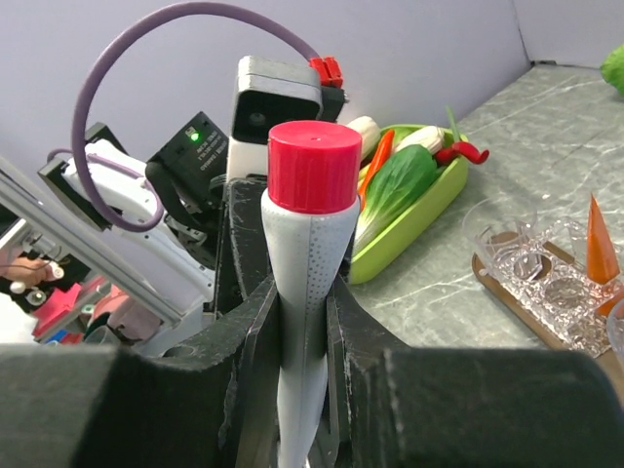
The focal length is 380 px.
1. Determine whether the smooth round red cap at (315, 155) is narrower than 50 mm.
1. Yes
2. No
1. Yes
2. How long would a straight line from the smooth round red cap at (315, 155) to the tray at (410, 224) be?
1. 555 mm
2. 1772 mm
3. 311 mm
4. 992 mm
1. 555 mm
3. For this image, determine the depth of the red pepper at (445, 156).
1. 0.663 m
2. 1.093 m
1. 0.663 m
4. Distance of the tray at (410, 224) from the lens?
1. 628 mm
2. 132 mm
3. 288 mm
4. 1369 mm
1. 628 mm
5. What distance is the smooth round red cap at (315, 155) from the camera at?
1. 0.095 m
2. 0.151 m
1. 0.095 m
